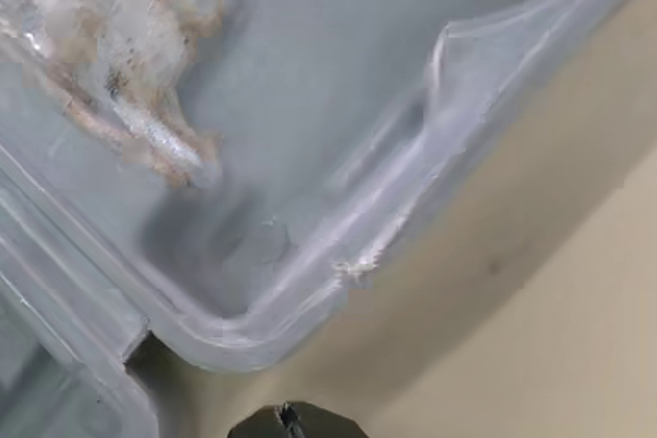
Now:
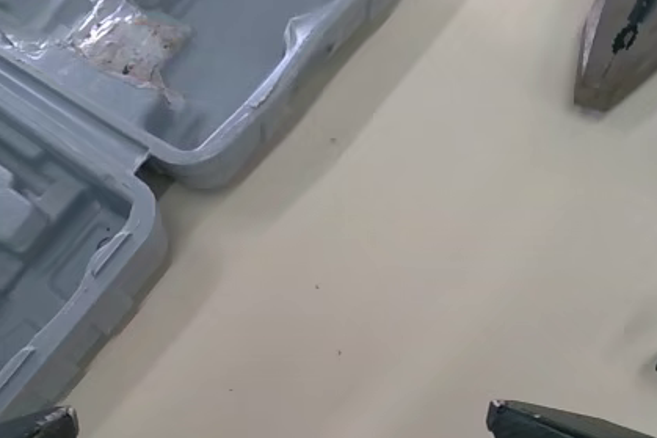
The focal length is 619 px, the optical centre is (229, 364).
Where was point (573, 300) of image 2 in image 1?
out of view
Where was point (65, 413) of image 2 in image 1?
on the gripper
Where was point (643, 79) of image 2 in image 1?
out of view
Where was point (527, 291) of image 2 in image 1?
out of view
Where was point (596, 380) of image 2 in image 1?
out of view
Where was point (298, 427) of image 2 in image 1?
out of view
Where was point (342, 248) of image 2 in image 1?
out of view
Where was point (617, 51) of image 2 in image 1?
out of view
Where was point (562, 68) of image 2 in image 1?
out of view
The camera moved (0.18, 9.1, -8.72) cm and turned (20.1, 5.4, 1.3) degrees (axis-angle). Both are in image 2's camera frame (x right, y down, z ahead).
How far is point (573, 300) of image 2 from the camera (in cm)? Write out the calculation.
Match in image 1: out of view, so can't triangulate
Depth: about 15.7 cm
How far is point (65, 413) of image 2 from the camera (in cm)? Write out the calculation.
Match in image 1: it moves with the camera, so can't triangulate
Depth: about 10.0 cm
